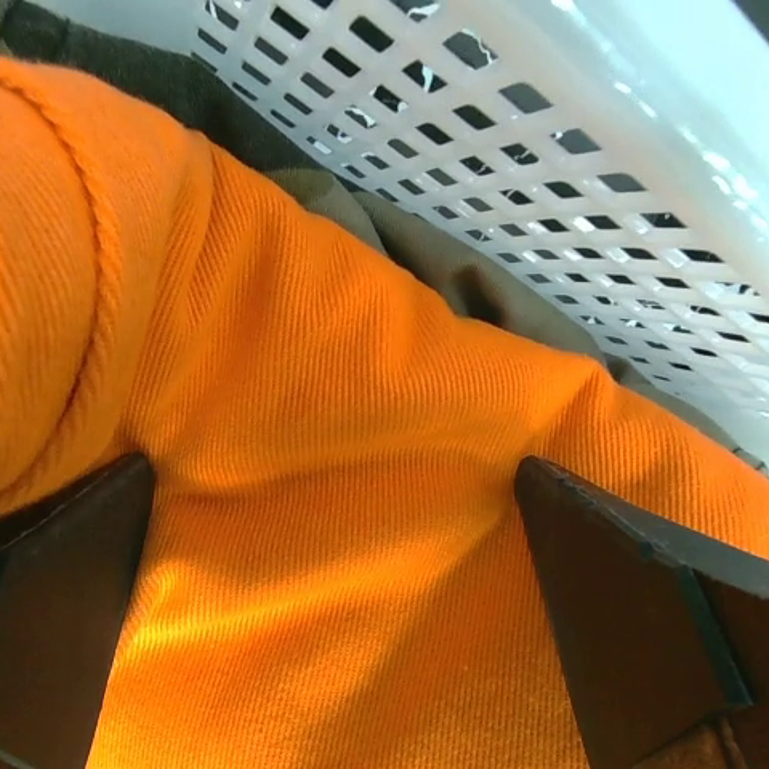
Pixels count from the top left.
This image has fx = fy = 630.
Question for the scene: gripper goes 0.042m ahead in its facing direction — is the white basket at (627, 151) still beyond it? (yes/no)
No
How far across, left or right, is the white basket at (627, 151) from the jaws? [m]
Right by 0.052m
